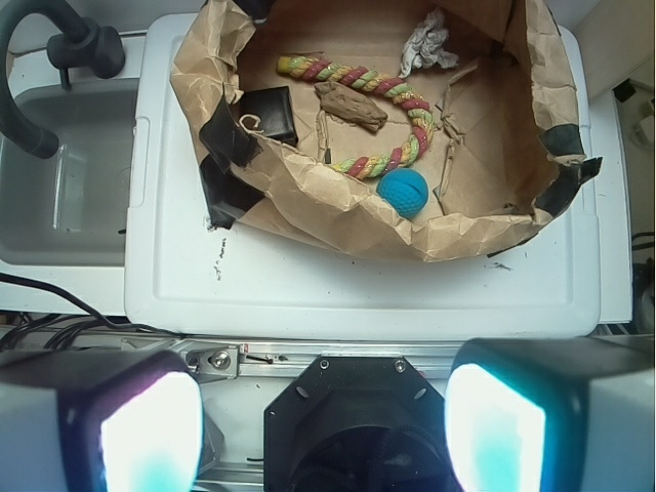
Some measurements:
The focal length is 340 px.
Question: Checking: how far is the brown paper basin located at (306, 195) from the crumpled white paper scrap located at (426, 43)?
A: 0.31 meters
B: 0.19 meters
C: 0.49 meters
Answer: B

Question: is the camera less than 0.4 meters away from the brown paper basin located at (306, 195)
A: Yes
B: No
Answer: A

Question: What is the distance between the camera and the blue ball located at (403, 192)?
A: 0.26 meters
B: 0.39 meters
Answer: A

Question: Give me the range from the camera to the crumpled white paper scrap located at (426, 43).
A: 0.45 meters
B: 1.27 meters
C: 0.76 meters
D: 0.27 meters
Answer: D

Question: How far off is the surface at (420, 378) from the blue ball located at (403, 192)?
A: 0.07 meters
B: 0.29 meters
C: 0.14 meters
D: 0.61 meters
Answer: C

